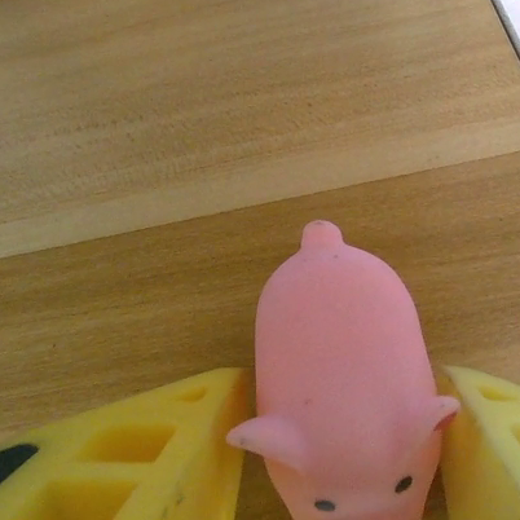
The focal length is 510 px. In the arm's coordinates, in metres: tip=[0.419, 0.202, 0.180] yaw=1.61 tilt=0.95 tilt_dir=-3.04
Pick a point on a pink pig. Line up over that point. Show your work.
Pink pig: pixel (352, 418)
Spot straight below the gripper: (343, 392)
Offset right in the picture ≈ 0.004 m
Offset up in the picture ≈ -0.006 m
Picture right, in the arm's axes = (cos(yaw), sin(yaw)) = (cos(1.61), sin(1.61)) = (-0.039, 0.999)
Picture up, in the arm's axes = (-sin(yaw), cos(yaw)) = (-0.999, -0.039)
Move = offset right * picture right + offset up * picture up = 0.004 * (-0.039, 0.999) + (-0.006) * (-0.999, -0.039) = (0.006, 0.004) m
Goal = tip + move = (0.419, 0.202) + (0.006, 0.004) = (0.425, 0.206) m
Distance to move = sqrt(0.006^2 + 0.004^2) = 0.007 m
Lined up already (within 0.02 m)? 0.007 < 0.02, so yes
